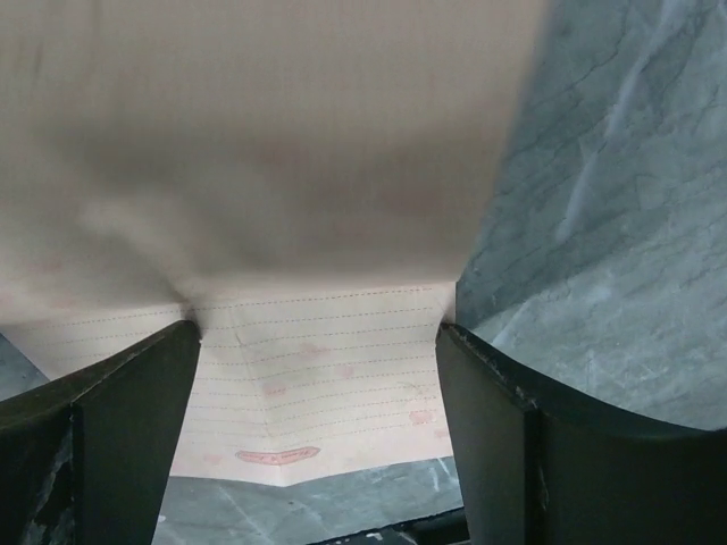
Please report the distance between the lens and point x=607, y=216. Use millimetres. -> about 125 millimetres
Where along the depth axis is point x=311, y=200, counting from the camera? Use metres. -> about 0.118 metres
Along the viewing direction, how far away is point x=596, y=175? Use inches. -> about 4.6 inches
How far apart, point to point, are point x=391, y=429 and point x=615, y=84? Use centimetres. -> about 14.1 centimetres
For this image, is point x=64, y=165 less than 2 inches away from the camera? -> nope
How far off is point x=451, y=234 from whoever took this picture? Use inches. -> about 5.0 inches
